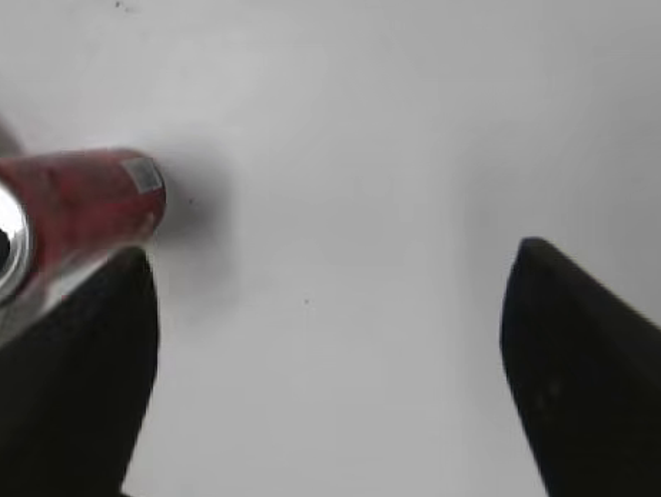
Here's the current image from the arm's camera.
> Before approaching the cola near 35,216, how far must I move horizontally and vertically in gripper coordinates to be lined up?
10.3 cm left and 5.1 cm down
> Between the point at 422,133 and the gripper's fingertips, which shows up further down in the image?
the gripper's fingertips
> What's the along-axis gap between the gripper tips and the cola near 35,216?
12.2 cm
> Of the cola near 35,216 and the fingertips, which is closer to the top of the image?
the cola near 35,216
